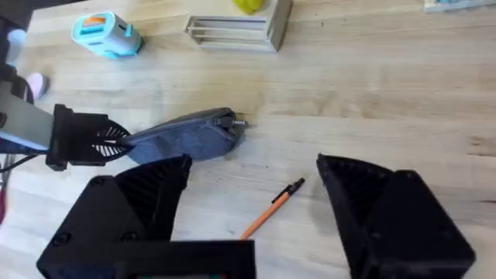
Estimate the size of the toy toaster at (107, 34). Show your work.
Actual size ≈ 14.3 cm
Edges: (79, 19), (137, 51)
Apparent size = √((137 - 79)² + (51 - 19)²) = 66 px
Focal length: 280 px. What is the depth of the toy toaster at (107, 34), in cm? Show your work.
Distance from the camera = focal length · actual size / apparent size = 280 · 14.3 / 66 = 60.7 cm
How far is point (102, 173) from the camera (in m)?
0.641
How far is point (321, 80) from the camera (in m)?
0.486
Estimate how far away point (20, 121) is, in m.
0.391
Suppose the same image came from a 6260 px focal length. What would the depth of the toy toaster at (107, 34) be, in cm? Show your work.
Distance from the camera = focal length · actual size / apparent size = 6260 · 14.3 / 66 = 1356.3 cm
